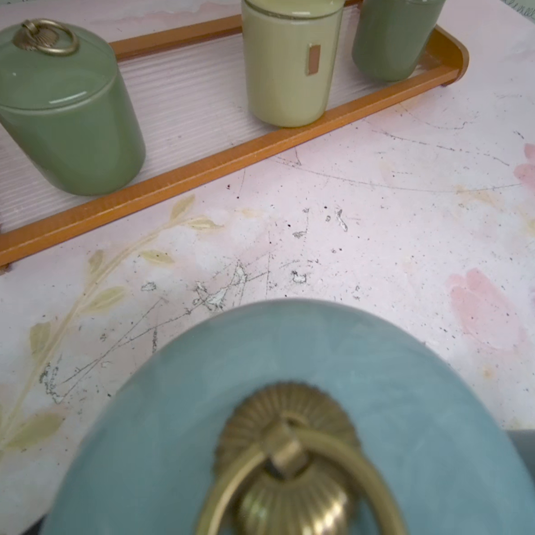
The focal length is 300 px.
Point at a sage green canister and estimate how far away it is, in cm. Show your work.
Position in the image: (46, 76)
Opposite edges: (16, 142), (117, 66)
Size in pixels = √((117 − 16)² + (142 − 66)²) = 126 px
Real size ≈ 7.3 cm
Depth = focal length × real size ÷ size in pixels = 300 × 7.3 ÷ 126 = 17.4 cm
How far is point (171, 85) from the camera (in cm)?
30.9
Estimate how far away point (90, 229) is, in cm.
23.5
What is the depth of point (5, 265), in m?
0.202
